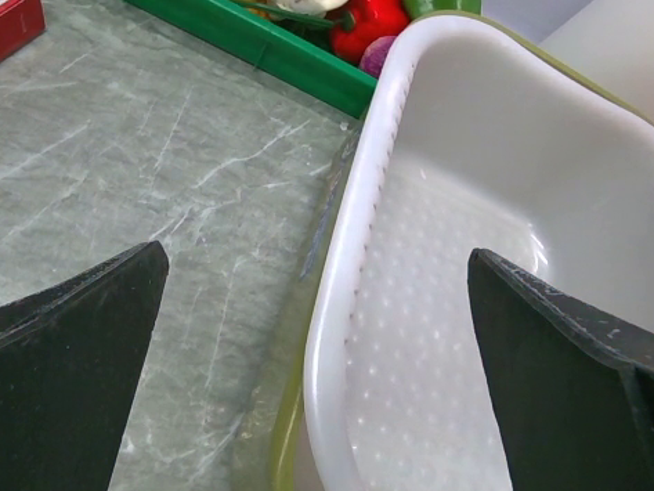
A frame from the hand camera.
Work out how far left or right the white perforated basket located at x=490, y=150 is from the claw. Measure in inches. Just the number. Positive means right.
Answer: 5.2
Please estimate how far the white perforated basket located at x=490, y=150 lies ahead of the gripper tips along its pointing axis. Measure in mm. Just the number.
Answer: 240
